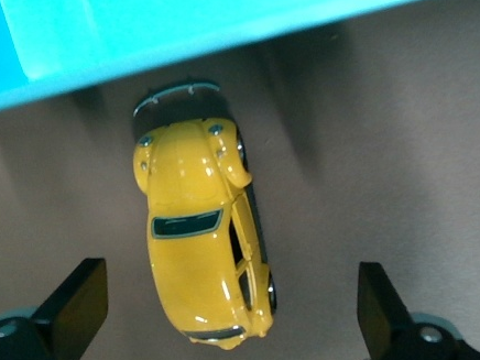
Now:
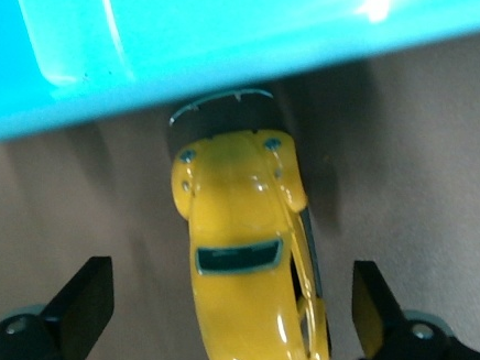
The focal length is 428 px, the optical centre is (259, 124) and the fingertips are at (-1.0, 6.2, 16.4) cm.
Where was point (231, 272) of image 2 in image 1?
[179, 237]
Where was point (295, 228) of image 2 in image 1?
[237, 200]
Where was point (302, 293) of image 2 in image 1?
[242, 255]
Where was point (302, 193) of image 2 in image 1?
[243, 170]
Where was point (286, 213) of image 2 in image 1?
[228, 187]
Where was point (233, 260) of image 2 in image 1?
[182, 226]
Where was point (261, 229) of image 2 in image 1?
[205, 201]
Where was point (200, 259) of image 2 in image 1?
[156, 226]
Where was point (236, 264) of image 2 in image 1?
[184, 230]
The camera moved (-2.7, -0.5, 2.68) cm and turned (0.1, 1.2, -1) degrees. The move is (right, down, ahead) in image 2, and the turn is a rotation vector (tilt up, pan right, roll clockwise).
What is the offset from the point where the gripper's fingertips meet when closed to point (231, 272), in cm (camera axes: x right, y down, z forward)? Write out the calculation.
Same point in image 1: (179, 237)
Lens distortion: small
With the camera's turn undone = (179, 237) rotated by (-0.1, -1.2, 1) degrees = (168, 237)
Shift in x = 168 - 231 = -63 px
Pixels from centre = 168 - 259 = -91 px
Depth = (focal length × move right - pixels from centre × move ahead) / shift = (428 × (-2.7) - (-91) × 2.68) / (-63) = (-1155.6 - (-243.88)) / (-63) = -911.72 / (-63) = 14.5 cm
Right of the camera = (x - centre x) × depth / focal length = (231 - 259) × 14.5 / 428 = -0.9 cm
Down from the camera = (y - centre y) × depth / focal length = (272 - 124) × 14.5 / 428 = 5.0 cm
Offset = (right, down, depth) - fingertips = (-0.9, 5.0, 14.5) - (-1.0, 6.2, 16.4) = (0.1, -1.2, -1.9) cm
Would the fingertips close on that exact spot? maybe
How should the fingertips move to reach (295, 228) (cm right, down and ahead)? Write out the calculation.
Same point in image 1: (237, 200)
Lens distortion: small
With the camera's turn undone = (237, 200) rotated by (-0.1, -1.2, 1) degrees = (227, 200)
Shift in x = 227 - 295 = -68 px
Pixels from centre = 227 - 259 = -32 px
Depth = (focal length × move right - pixels from centre × move ahead) / shift = (428 × (-2.7) - (-32) × 2.68) / (-68) = (-1155.6 - (-85.76)) / (-68) = -1069.84 / (-68) = 15.7 cm
Right of the camera = (x - centre x) × depth / focal length = (295 - 259) × 15.7 / 428 = 1.3 cm
Down from the camera = (y - centre y) × depth / focal length = (228 - 124) × 15.7 / 428 = 3.8 cm
Offset = (right, down, depth) - fingertips = (1.3, 3.8, 15.7) - (-1.0, 6.2, 16.4) = (2.3, -2.4, -0.7) cm
Would the fingertips close on that exact spot? no
